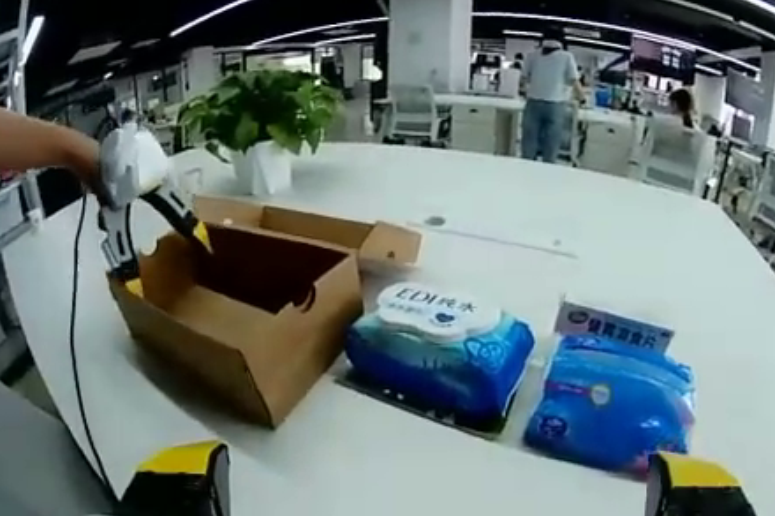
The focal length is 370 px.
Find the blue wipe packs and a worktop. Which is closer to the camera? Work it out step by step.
Blue wipe packs: at (439, 342), depth ≈ 28.0 cm
Worktop: at (597, 286), depth ≈ 46.8 cm
Compare the depths: 28.0 < 46.8
Closer: blue wipe packs
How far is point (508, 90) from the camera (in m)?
4.733
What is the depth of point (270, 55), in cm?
484.9
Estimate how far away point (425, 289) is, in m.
0.339
